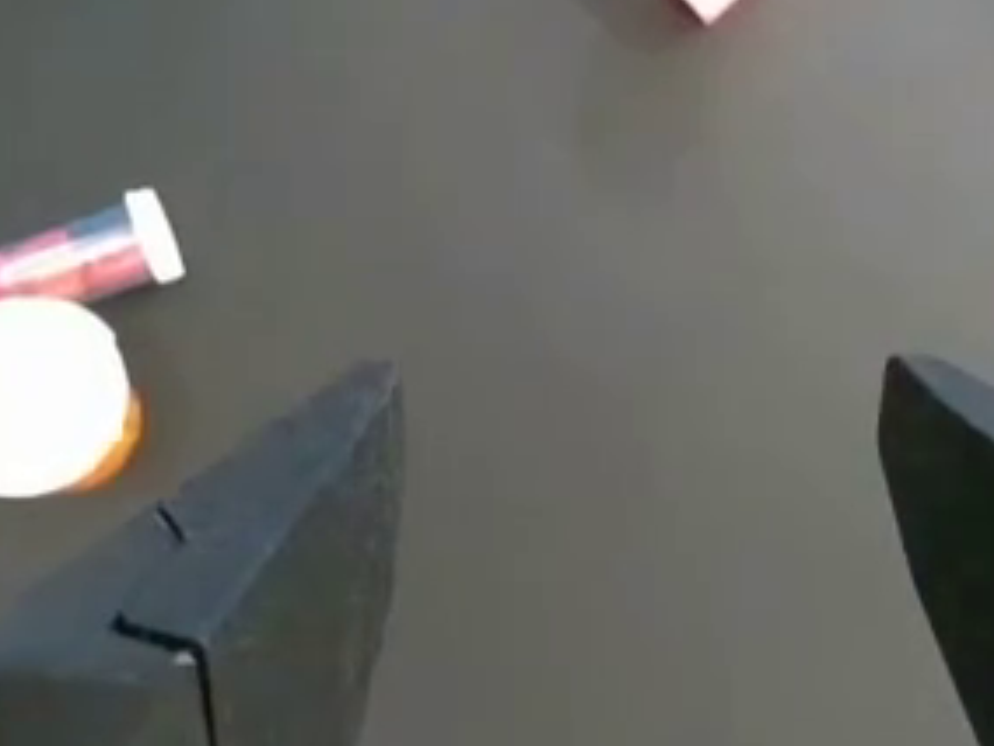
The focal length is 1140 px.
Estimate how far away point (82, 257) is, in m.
0.318
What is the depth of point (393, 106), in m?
0.369
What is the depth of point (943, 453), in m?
0.092
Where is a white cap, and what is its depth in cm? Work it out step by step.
Location: (22, 376)
Opposite edges: (22, 299), (22, 495)
Size in the image = 495 - 299 = 196 px
Real size ≈ 4.5 cm
Distance = focal length · real size / size in the image = 1140 · 4.5 / 196 = 26.2 cm
